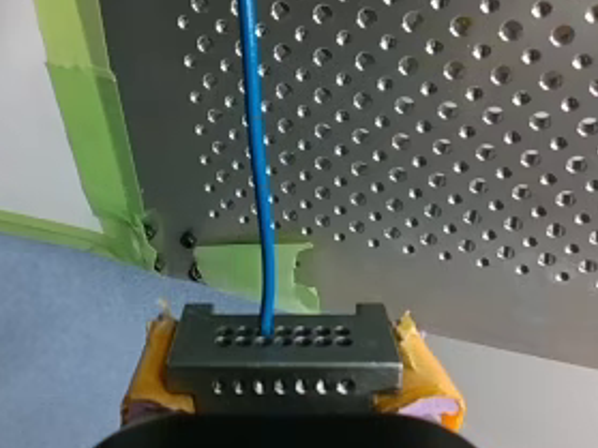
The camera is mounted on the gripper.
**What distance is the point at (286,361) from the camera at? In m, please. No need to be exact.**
approximately 0.11 m

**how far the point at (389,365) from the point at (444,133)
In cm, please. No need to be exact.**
approximately 22 cm

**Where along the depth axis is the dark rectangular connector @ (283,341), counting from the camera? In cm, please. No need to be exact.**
approximately 12 cm

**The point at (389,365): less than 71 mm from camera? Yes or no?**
no

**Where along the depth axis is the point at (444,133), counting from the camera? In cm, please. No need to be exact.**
approximately 32 cm

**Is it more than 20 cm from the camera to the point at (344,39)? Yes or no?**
yes

